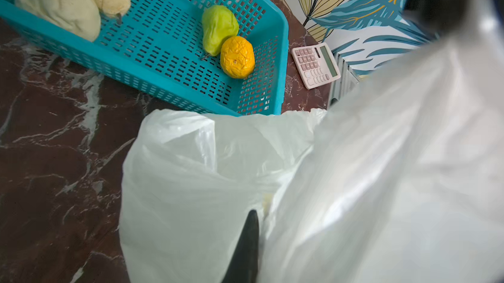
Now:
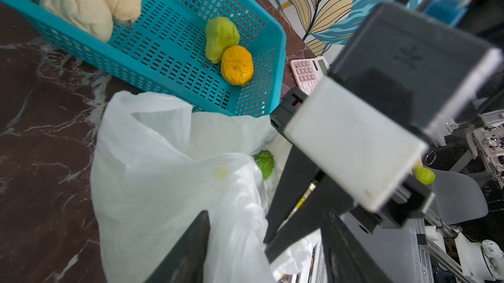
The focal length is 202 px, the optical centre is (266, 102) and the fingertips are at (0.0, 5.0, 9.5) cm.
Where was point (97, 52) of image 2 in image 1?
[88, 55]
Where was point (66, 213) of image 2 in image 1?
[66, 226]
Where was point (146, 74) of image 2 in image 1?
[142, 76]
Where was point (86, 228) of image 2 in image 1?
[89, 240]
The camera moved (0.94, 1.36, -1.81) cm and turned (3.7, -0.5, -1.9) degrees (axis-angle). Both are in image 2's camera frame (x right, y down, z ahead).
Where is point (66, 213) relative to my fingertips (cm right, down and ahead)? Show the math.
Same point in image 1: (66, 226)
Lens distortion: small
With the camera's turn undone = (66, 226) rotated by (-3.7, 0.5, 1.9) degrees = (57, 236)
Parallax in y = 236 - 213 = 23 px
Pixels from centre = 236 - 102 = 134 px
Depth = (focal length * move down - pixels from centre * move ahead) / parallax = (202 * 1.36 - 134 * (-1.81)) / 23 = (274.72 - (-242.54)) / 23 = 517.26 / 23 = 22.5 cm
Right of the camera ~ -22.3 cm
Down from the camera ~ 11.6 cm
From the fingertips = (right, down, depth) - fingertips = (-22.3, 11.6, 22.5) - (0.0, 5.0, 9.5) = (-22.3, 6.6, 13.0) cm
Between the fingers? no
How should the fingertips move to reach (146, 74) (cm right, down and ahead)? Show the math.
Same point in image 1: (142, 76)
Lens distortion: small
With the camera's turn undone = (142, 76) rotated by (-3.7, 0.5, 1.9) degrees = (146, 85)
Parallax in y = 85 - 74 = 11 px
Pixels from centre = 85 - 102 = -17 px
Depth = (focal length * move down - pixels from centre * move ahead) / parallax = (202 * 1.36 - (-17) * (-1.81)) / 11 = (274.72 - 30.77) / 11 = 243.95 / 11 = 22.2 cm
Right of the camera = (x - centre x) * depth / focal length = (146 - 266) * 22.2 / 202 = -13.2 cm
Down from the camera = (y - centre y) * depth / focal length = (74 - 102) * 22.2 / 202 = -3.1 cm
From the fingertips = (right, down, depth) - fingertips = (-13.2, -3.1, 22.2) - (0.0, 5.0, 9.5) = (-13.2, -8.1, 12.7) cm
Between the fingers? no
